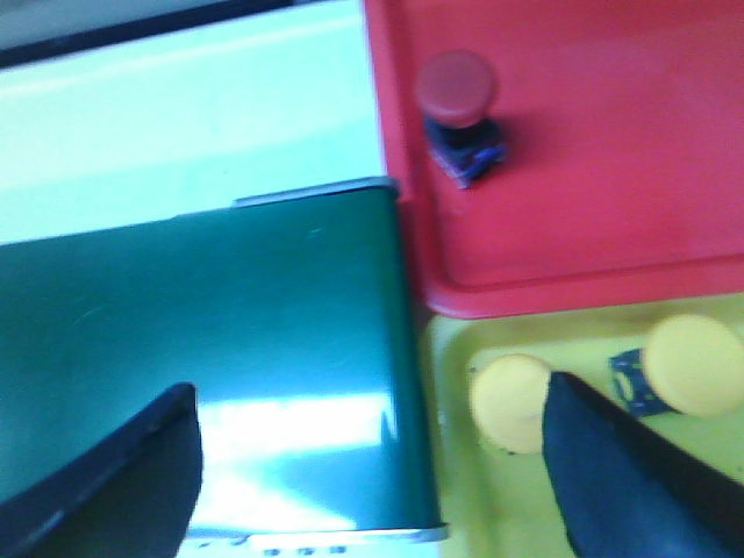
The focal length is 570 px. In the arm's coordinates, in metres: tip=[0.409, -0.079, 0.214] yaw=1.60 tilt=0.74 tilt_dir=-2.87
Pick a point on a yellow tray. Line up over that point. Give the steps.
Yellow tray: at (500, 508)
Spot straight below the gripper: (465, 456)
Gap right in the picture ≈ 0.014 m
Gap up in the picture ≈ -0.024 m
Picture right, in the arm's axes = (cos(yaw), sin(yaw)) = (cos(1.60), sin(1.60)) = (-0.029, 1.000)
Picture up, in the arm's axes = (-sin(yaw), cos(yaw)) = (-1.000, -0.029)
Move = gap right × picture right + gap up × picture up = 0.014 × (-0.029, 1.000) + (-0.024) × (-1.000, -0.029) = (0.024, 0.015) m
Target = tip + move = (0.409, -0.079) + (0.024, 0.015) = (0.433, -0.064) m
Length of the move = √(0.024² + 0.015²) = 0.028 m
Lined up before moving (within 0.02 m)? 0.028 ≥ 0.02, so no
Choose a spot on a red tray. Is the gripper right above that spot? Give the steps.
Red tray: at (613, 206)
Spot straight below the gripper: (465, 456)
Gap right in the picture ≈ 0.089 m
Gap up in the picture ≈ 0.126 m
Picture right, in the arm's axes = (cos(yaw), sin(yaw)) = (cos(1.60), sin(1.60)) = (-0.029, 1.000)
Picture up, in the arm's axes = (-sin(yaw), cos(yaw)) = (-1.000, -0.029)
Move = gap right × picture right + gap up × picture up = 0.089 × (-0.029, 1.000) + 0.126 × (-1.000, -0.029) = (-0.129, 0.085) m
Target = tip + move = (0.409, -0.079) + (-0.129, 0.085) = (0.280, 0.006) m
Length of the move = √((-0.129)² + 0.085²) = 0.154 m
Lined up (within 0.02 m)? 0.154 ≥ 0.02, so no
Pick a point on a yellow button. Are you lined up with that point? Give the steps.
Yellow button: at (509, 388)
Spot straight below the gripper: (465, 456)
Gap right in the picture ≈ 0.025 m
Gap up in the picture ≈ 0.022 m
Picture right, in the arm's axes = (cos(yaw), sin(yaw)) = (cos(1.60), sin(1.60)) = (-0.029, 1.000)
Picture up, in the arm's axes = (-sin(yaw), cos(yaw)) = (-1.000, -0.029)
Move = gap right × picture right + gap up × picture up = 0.025 × (-0.029, 1.000) + 0.022 × (-1.000, -0.029) = (-0.023, 0.024) m
Target = tip + move = (0.409, -0.079) + (-0.023, 0.024) = (0.386, -0.055) m
Length of the move = √((-0.023)² + 0.024²) = 0.033 m
Lined up (within 0.02 m)? 0.033 ≥ 0.02, so no
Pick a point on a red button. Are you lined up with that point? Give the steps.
Red button: at (456, 84)
Spot straight below the gripper: (465, 456)
Gap right in the picture ≈ 0.016 m
Gap up in the picture ≈ 0.161 m
Picture right, in the arm's axes = (cos(yaw), sin(yaw)) = (cos(1.60), sin(1.60)) = (-0.029, 1.000)
Picture up, in the arm's axes = (-sin(yaw), cos(yaw)) = (-1.000, -0.029)
Move = gap right × picture right + gap up × picture up = 0.016 × (-0.029, 1.000) + 0.161 × (-1.000, -0.029) = (-0.161, 0.011) m
Target = tip + move = (0.409, -0.079) + (-0.161, 0.011) = (0.248, -0.068) m
Length of the move = √((-0.161)² + 0.011²) = 0.161 m
Lined up (within 0.02 m)? 0.161 ≥ 0.02, so no
